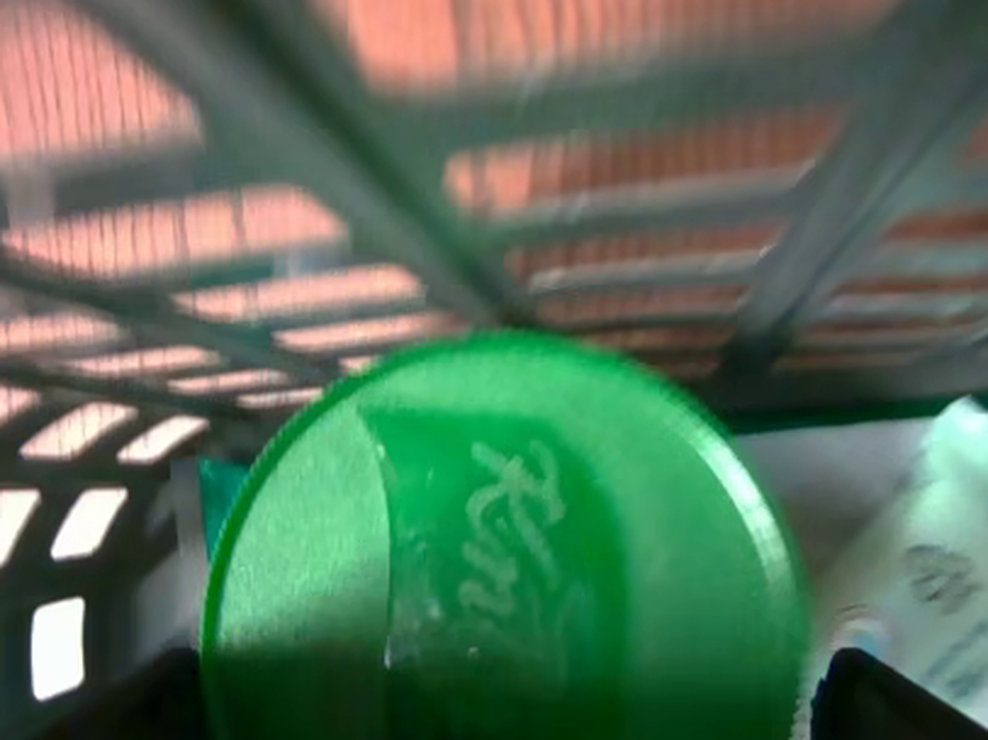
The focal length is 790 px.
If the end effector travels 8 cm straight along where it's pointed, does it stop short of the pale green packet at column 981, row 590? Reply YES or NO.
NO.
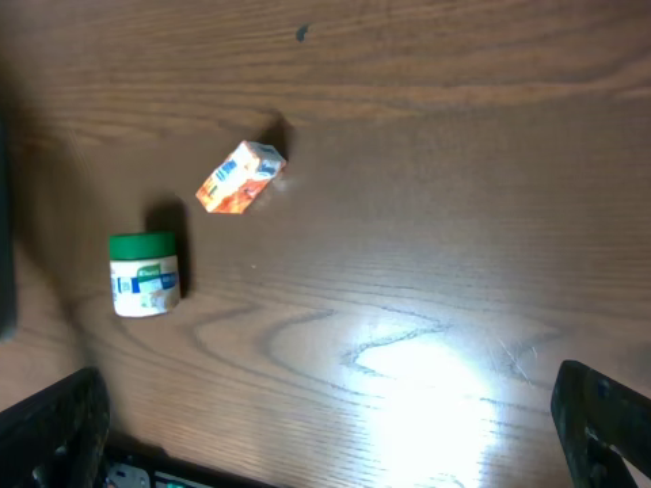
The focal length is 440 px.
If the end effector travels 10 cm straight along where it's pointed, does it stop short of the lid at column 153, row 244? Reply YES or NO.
YES.
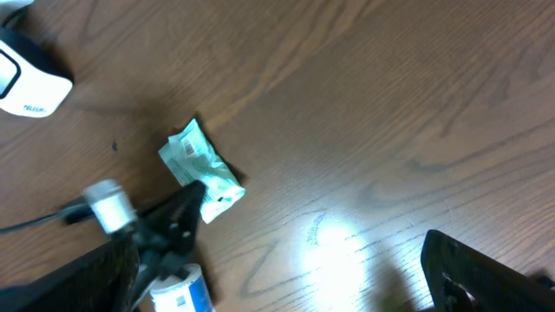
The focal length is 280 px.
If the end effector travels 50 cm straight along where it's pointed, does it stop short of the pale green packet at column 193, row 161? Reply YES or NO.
NO.
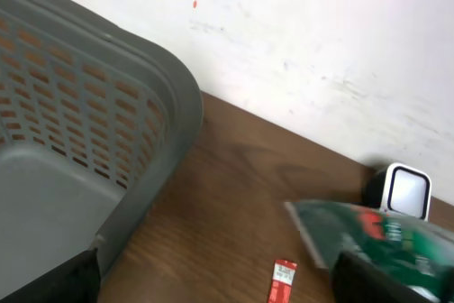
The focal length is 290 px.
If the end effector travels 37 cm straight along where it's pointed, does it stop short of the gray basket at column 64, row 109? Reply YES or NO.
NO.
